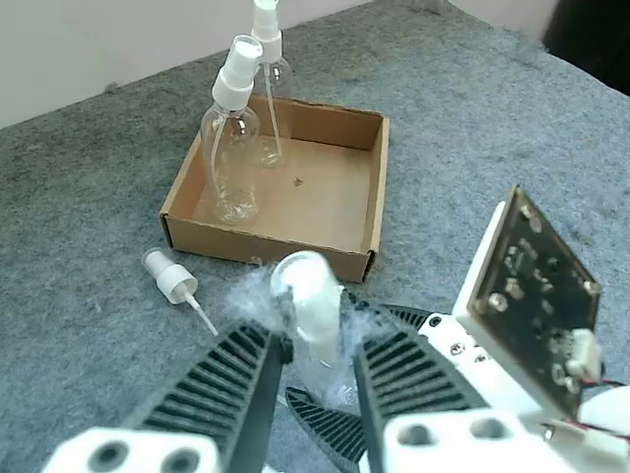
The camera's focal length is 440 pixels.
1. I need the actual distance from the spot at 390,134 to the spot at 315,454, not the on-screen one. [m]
about 0.313 metres
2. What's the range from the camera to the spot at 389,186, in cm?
about 40.9 centimetres
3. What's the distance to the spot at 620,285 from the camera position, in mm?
about 354 millimetres
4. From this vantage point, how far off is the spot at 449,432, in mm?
about 76 millimetres
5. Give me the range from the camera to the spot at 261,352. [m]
about 0.109 metres
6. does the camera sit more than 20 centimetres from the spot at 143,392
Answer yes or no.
yes
